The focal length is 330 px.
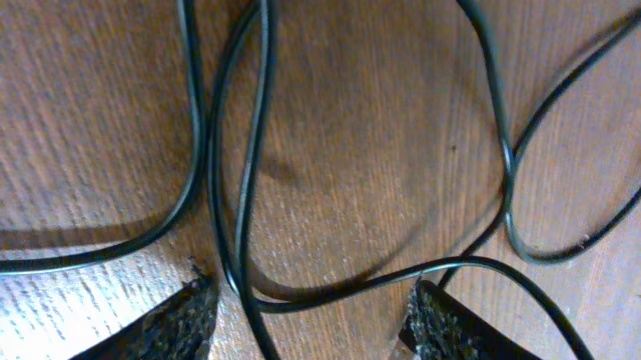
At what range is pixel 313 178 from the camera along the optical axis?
0.098 meters

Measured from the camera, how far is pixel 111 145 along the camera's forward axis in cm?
7.5

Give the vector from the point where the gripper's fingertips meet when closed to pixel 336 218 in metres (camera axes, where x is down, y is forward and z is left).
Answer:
(-0.021, 0.010, -0.006)

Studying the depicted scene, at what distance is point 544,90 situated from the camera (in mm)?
121

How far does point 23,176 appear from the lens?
0.233 ft

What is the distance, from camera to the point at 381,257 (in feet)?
0.391

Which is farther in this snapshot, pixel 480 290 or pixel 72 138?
pixel 480 290

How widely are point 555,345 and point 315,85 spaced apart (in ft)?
0.742

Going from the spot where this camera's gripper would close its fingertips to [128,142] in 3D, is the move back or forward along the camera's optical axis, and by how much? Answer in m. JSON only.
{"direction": "back", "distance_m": 0.019}

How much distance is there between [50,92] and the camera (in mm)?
68

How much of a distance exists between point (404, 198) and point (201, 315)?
0.073 meters

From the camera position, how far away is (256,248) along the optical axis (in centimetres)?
9.9

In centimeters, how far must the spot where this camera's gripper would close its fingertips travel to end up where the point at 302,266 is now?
1.4

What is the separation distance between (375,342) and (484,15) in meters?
0.127

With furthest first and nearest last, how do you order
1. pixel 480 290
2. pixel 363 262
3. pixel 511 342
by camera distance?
pixel 480 290 → pixel 363 262 → pixel 511 342

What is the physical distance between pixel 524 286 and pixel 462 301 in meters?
0.039

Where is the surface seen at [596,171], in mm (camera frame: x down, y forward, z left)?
(-4, 152, -130)

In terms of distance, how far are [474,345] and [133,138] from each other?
0.087 metres

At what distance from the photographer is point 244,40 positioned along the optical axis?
7.7 cm

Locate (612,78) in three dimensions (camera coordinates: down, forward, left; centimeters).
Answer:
(-4.2, 13.3, -12.0)

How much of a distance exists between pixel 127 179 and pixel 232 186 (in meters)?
0.025

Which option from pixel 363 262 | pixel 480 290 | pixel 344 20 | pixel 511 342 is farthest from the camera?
pixel 480 290

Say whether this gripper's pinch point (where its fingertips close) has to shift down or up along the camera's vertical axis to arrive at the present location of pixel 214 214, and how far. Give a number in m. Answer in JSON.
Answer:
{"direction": "up", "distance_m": 0.024}

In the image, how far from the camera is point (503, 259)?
0.485 ft

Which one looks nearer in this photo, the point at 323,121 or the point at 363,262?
the point at 323,121

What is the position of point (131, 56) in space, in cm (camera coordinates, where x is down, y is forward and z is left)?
(-2.7, 7.1, 4.2)

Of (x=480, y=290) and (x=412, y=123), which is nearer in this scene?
(x=412, y=123)
